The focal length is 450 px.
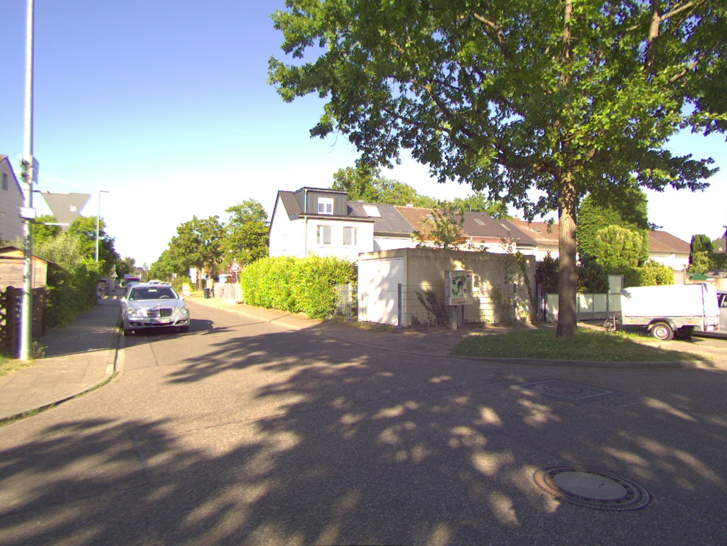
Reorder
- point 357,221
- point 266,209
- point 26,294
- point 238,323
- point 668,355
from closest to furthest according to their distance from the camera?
point 26,294, point 668,355, point 238,323, point 357,221, point 266,209

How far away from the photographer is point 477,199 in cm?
6970

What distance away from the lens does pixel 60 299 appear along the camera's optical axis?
43.7 ft

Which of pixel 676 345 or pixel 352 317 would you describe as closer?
pixel 676 345

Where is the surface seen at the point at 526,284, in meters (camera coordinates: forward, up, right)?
(16.60, -0.39, 6.04)

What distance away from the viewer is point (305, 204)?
3450 centimetres

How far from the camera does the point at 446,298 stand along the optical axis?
13.5 m

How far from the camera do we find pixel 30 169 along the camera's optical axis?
27.5ft

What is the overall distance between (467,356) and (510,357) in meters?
0.87

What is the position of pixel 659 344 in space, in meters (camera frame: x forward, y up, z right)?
(10.13, -1.56, 6.72)

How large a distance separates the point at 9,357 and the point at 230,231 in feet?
168

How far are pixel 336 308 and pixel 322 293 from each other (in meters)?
0.86

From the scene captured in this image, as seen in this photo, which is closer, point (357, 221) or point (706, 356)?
point (706, 356)

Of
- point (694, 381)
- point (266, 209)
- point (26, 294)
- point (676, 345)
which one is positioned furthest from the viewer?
point (266, 209)

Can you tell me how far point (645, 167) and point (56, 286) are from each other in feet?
52.1

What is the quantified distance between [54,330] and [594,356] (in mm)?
13177

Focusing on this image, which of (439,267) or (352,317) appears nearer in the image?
(439,267)

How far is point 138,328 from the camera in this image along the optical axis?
1352 cm

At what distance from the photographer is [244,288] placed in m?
28.4

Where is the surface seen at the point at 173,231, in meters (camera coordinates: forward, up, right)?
(62.01, 5.51, -26.29)

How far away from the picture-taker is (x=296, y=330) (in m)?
13.5

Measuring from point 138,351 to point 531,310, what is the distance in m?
13.3

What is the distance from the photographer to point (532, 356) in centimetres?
895
